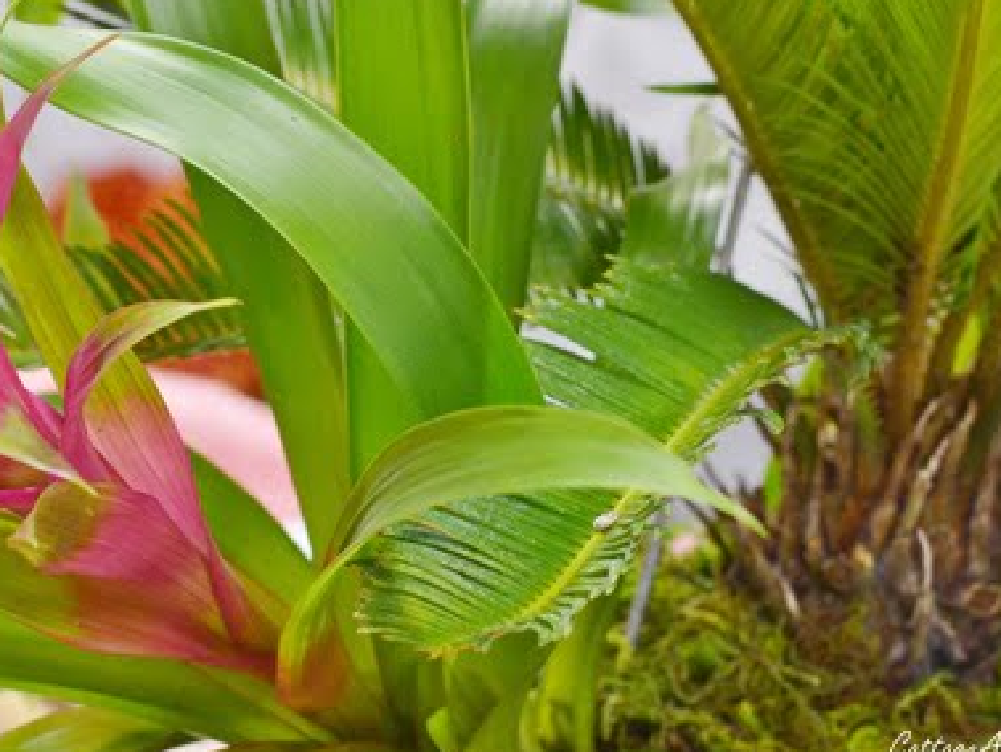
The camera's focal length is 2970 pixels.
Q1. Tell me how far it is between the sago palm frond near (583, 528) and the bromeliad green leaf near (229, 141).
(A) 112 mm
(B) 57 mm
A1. (A) 112 mm

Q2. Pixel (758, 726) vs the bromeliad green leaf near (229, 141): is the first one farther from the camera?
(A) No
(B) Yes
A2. (B) Yes

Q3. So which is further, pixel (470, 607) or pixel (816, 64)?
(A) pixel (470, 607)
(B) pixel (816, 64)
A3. (B) pixel (816, 64)

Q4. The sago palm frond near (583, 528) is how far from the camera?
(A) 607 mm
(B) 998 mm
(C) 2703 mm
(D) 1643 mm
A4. (A) 607 mm

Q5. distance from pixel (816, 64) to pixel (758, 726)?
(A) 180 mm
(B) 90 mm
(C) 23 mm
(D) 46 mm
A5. (A) 180 mm

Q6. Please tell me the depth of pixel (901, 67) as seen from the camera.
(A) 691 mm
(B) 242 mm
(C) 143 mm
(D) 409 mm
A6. (A) 691 mm

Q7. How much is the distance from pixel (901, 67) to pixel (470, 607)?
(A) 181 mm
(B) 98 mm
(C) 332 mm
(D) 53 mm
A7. (A) 181 mm

